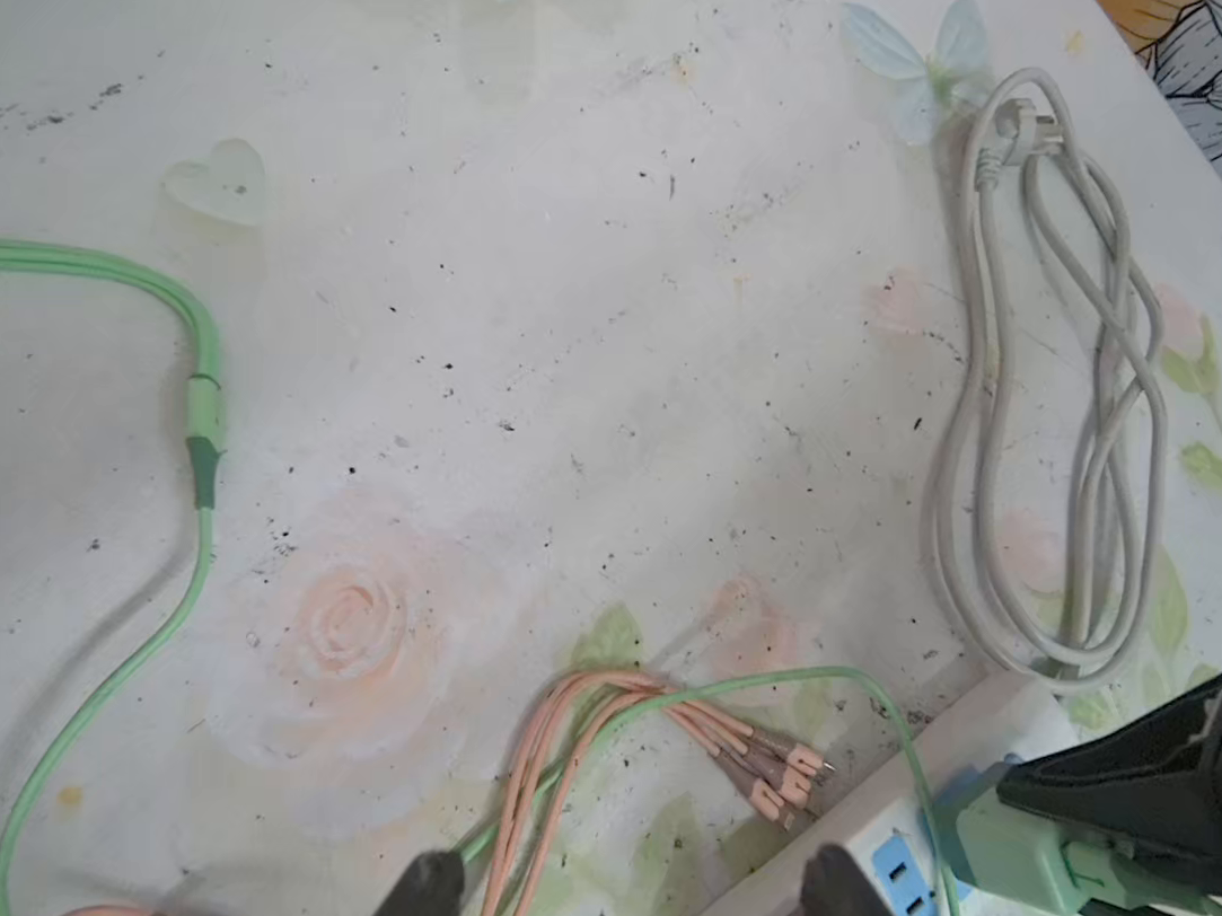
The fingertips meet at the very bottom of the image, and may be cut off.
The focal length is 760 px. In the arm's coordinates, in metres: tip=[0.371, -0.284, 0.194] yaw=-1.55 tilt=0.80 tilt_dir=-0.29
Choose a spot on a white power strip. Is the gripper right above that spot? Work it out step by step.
White power strip: at (1003, 722)
Where the gripper would land: (460, 778)
Offset right in the picture ≈ 0.211 m
Offset up in the picture ≈ 0.016 m
Picture right, in the arm's axes = (cos(yaw), sin(yaw)) = (cos(-1.55), sin(-1.55)) = (0.021, -1.000)
Picture up, in the arm's axes = (-sin(yaw), cos(yaw)) = (1.000, 0.021)
Move = offset right * picture right + offset up * picture up = 0.211 * (0.021, -1.000) + 0.016 * (1.000, 0.021) = (0.020, -0.211) m
Goal = tip + move = (0.371, -0.284) + (0.020, -0.211) = (0.391, -0.495) m
Length of the move = sqrt(0.020^2 + (-0.211)^2) = 0.212 m
Lined up (within 0.02 m)? 0.212 >= 0.02, so no
